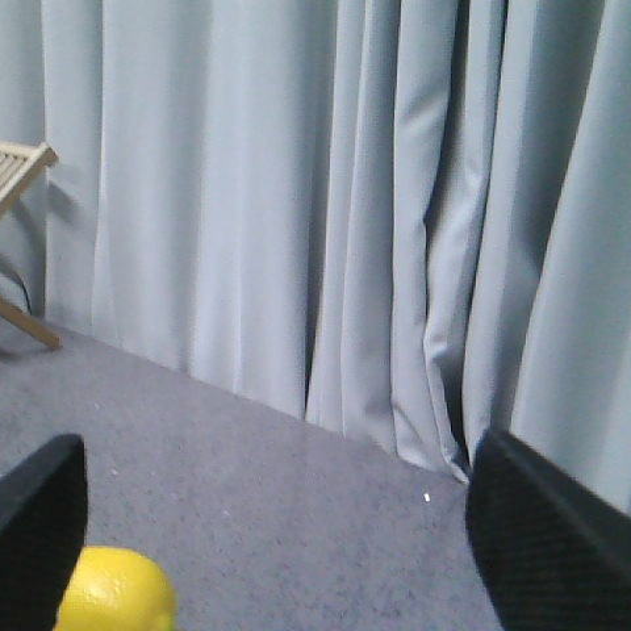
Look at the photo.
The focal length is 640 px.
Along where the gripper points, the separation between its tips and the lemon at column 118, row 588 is 19.0 cm.
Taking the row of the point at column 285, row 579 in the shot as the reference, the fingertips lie above it.
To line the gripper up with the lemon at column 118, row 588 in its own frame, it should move 9.4 cm to the left and 21.0 cm down.
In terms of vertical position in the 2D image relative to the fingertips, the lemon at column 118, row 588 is further down.
